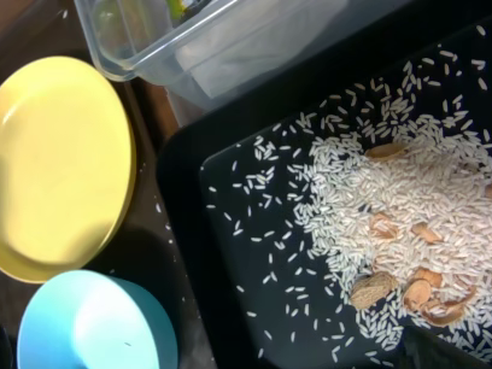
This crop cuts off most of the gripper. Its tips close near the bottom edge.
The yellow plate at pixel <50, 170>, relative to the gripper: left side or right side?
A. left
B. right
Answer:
A
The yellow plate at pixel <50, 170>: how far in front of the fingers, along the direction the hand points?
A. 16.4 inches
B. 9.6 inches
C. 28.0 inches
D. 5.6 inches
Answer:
B
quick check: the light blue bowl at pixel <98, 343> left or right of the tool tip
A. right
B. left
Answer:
B
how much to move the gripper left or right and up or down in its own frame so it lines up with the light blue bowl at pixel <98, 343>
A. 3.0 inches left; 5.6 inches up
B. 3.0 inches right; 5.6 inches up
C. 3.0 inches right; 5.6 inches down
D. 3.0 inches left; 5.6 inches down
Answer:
D
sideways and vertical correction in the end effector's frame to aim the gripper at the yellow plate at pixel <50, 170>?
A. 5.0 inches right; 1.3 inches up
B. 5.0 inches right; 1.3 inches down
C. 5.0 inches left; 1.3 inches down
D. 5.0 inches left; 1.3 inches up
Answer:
C
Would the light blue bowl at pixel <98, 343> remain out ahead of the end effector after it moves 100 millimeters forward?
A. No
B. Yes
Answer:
B
